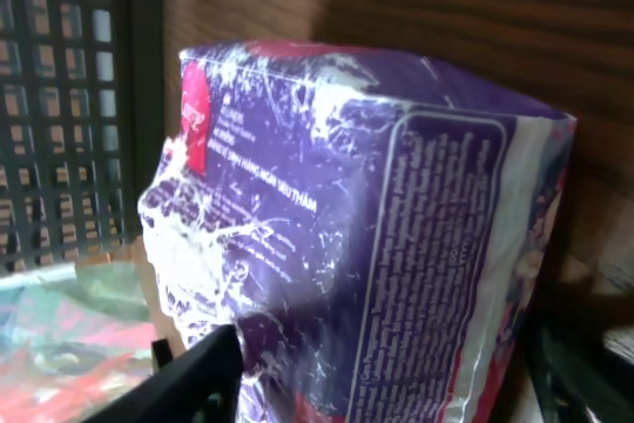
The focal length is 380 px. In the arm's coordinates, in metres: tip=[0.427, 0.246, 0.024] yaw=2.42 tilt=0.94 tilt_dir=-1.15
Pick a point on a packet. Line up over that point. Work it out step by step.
Packet: pixel (376, 235)
Spot straight below the gripper: (371, 349)
Offset right in the image: about 0.024 m
Offset up in the image: about 0.033 m
Image right, in the arm's axes = (cos(yaw), sin(yaw)) = (cos(2.42), sin(2.42)) = (-0.751, 0.661)
Image up, in the arm's axes = (-sin(yaw), cos(yaw)) = (-0.661, -0.751)
Move = offset right * image right + offset up * image up = 0.024 * (-0.751, 0.661) + 0.033 * (-0.661, -0.751) = (-0.040, -0.009) m
New position = tip + move = (0.427, 0.246) + (-0.040, -0.009) = (0.387, 0.237) m
Length of the move = sqrt((-0.040)^2 + (-0.009)^2) = 0.041 m
Lined up already (within 0.02 m)? 0.041 >= 0.02, so no
